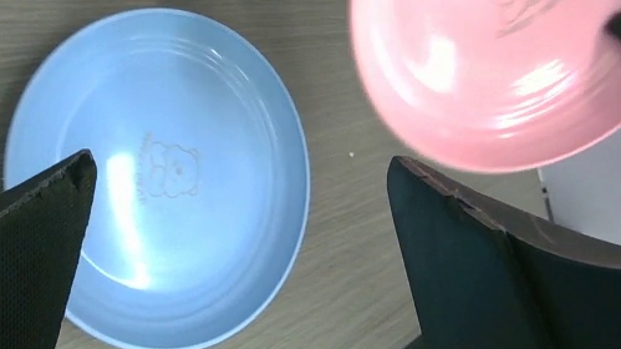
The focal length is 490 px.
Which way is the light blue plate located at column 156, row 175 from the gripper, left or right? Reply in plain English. From the hand's current position, the light blue plate located at column 156, row 175 is to the left.
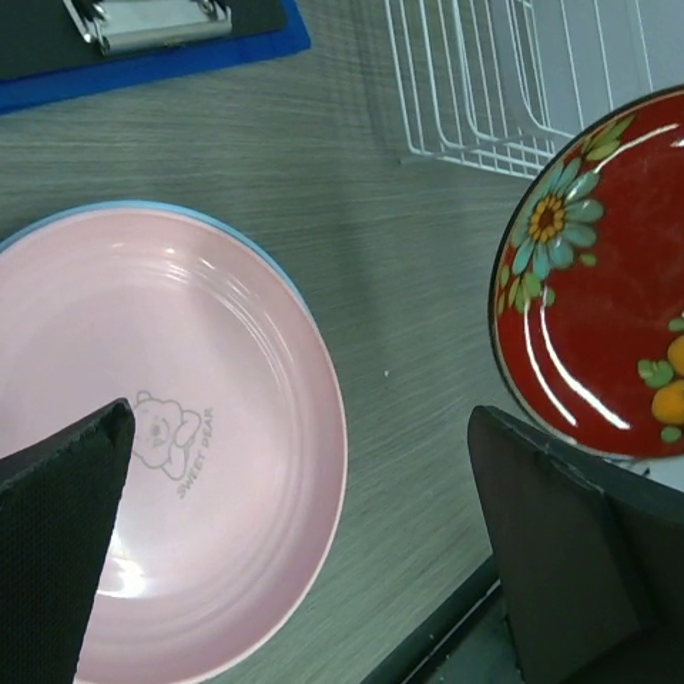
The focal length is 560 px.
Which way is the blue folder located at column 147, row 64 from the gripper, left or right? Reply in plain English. From the hand's current position, the blue folder located at column 147, row 64 is to the left.
